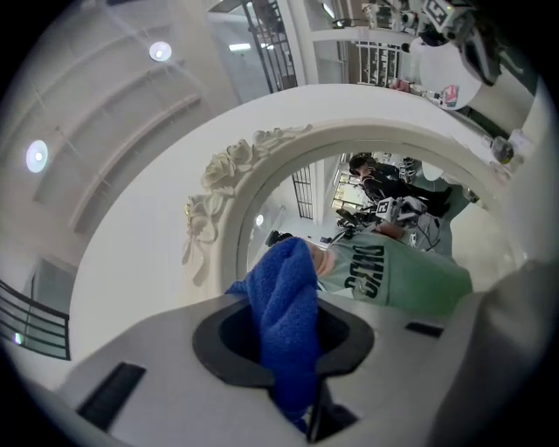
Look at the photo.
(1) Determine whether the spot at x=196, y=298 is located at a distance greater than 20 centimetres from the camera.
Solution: No.
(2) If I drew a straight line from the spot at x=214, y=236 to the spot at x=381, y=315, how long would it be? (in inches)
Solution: 5.9 inches.
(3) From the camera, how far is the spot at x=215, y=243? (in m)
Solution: 0.127 metres.
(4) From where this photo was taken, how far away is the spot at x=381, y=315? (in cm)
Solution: 5.1 centimetres.
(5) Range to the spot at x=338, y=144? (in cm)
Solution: 23.0 centimetres.
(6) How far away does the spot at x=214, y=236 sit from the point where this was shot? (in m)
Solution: 0.130 metres.
